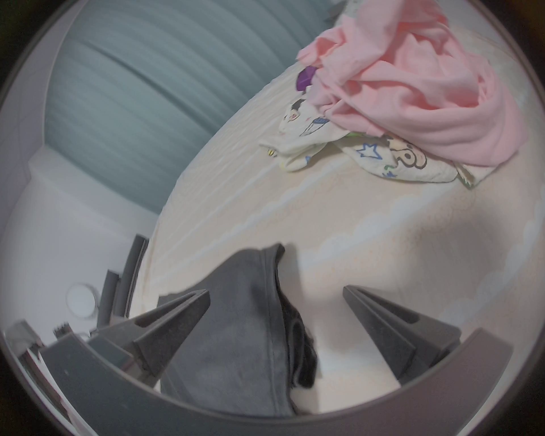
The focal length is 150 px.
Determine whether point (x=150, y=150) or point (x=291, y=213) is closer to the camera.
Point (x=291, y=213).
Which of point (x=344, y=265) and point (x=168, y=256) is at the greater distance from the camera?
Point (x=168, y=256).
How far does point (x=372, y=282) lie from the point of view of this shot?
Approx. 3.1 in.
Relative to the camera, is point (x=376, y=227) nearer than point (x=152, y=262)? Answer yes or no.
Yes.
